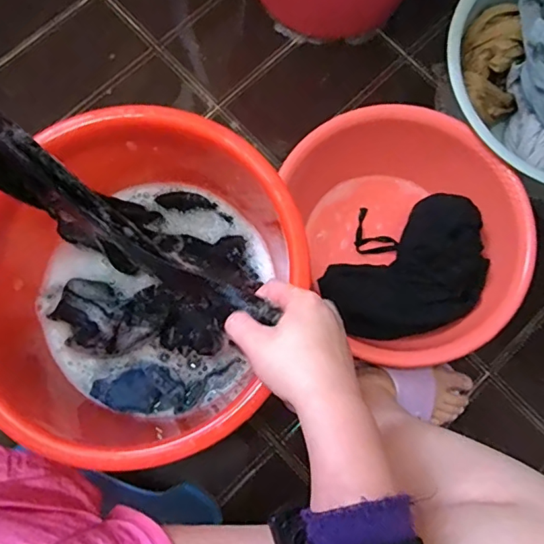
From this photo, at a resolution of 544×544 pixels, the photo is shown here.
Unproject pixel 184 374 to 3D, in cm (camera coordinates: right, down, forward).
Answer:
(-11.0, 12.8, 64.0)

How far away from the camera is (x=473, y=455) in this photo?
443mm

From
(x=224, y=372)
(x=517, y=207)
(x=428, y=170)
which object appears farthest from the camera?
(x=428, y=170)

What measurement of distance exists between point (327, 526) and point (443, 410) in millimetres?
478

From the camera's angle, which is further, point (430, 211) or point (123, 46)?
point (123, 46)

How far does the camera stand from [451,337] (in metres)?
0.68

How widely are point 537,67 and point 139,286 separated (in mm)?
621

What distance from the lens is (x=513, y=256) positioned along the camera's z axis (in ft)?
2.30

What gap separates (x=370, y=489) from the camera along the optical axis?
296 mm

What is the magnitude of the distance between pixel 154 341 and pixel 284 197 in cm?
26.1

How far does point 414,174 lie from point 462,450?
1.518 feet

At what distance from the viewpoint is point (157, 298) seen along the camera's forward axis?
2.094ft

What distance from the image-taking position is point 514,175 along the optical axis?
27.79 inches

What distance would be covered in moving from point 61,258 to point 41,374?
5.97 inches

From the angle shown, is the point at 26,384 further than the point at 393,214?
No

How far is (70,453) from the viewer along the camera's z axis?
459 mm

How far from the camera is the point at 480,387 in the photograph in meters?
0.76

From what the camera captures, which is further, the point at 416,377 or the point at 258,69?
the point at 258,69

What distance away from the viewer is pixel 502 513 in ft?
1.19

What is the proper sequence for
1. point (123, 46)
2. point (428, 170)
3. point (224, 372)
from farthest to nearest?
point (123, 46) > point (428, 170) > point (224, 372)

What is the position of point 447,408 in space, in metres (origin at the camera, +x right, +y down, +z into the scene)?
(0.248, 0.193, 0.721)

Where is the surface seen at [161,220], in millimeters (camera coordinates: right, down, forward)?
(-145, -67, 668)

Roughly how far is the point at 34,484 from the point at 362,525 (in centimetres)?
32.9
